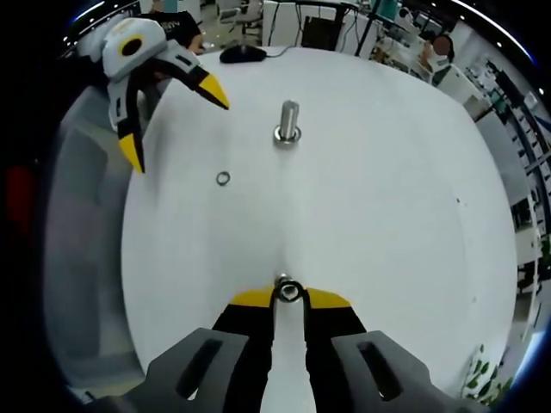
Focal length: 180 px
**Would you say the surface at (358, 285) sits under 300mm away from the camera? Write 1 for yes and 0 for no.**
1

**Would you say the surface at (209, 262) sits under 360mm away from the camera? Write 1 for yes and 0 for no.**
1

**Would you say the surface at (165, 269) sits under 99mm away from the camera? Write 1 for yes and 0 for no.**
0

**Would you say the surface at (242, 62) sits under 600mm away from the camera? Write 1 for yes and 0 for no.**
1

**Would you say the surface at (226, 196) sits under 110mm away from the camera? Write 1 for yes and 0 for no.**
0

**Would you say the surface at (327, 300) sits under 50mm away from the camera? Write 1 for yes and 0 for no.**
0

